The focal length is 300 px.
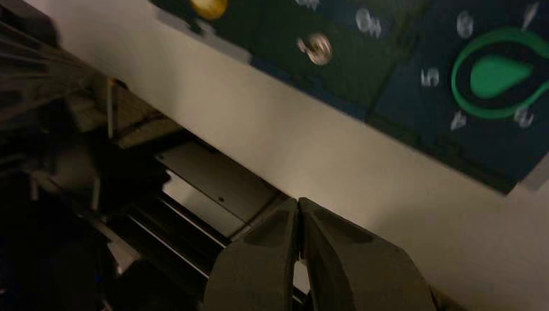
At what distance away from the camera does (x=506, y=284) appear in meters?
0.29

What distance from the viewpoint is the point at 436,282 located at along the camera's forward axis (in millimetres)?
319

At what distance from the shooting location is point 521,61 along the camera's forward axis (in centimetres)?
16.2

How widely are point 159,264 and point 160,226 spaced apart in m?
0.06

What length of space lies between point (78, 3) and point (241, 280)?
506mm

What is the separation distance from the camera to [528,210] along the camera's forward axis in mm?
259

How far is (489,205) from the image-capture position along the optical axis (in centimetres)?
27.2

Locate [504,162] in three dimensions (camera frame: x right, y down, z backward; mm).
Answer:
(141, 4, -182)

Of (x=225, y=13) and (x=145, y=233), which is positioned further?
(x=145, y=233)

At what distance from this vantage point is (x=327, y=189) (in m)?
0.34

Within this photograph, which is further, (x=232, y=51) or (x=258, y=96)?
(x=258, y=96)

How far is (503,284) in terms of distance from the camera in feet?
0.95

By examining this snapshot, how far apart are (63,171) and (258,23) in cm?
34.1

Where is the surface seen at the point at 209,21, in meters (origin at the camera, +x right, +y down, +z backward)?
(-0.052, -0.108, -0.242)

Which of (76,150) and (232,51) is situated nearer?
(232,51)

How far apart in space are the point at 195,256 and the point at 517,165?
1.150ft

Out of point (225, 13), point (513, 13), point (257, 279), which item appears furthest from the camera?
point (225, 13)

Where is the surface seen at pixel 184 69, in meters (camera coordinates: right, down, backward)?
(-0.112, -0.107, -0.379)

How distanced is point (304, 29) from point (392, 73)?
0.07 metres

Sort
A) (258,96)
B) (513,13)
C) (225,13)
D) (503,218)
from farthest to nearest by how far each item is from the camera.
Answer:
1. (258,96)
2. (503,218)
3. (225,13)
4. (513,13)

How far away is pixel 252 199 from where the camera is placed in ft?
1.78

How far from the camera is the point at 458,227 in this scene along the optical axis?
291mm

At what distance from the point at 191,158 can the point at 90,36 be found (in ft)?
0.83
